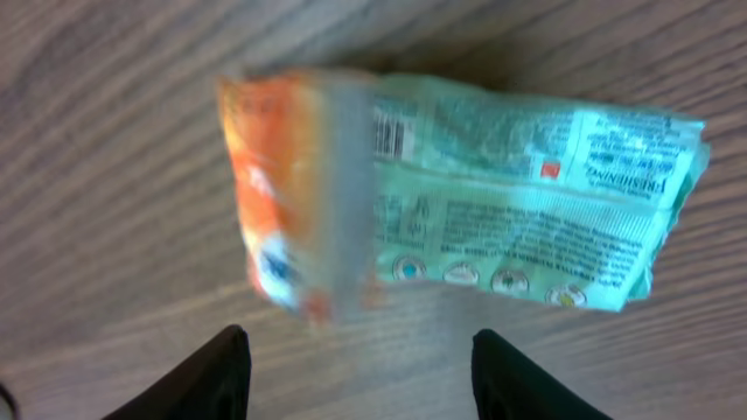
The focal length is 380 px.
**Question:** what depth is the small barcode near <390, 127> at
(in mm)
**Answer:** Approx. 116 mm.

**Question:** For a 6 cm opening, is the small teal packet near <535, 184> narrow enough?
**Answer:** No.

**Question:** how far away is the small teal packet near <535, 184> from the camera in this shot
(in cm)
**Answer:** Approx. 11.7 cm.

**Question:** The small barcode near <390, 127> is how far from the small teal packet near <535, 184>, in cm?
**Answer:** Approx. 4.8 cm.

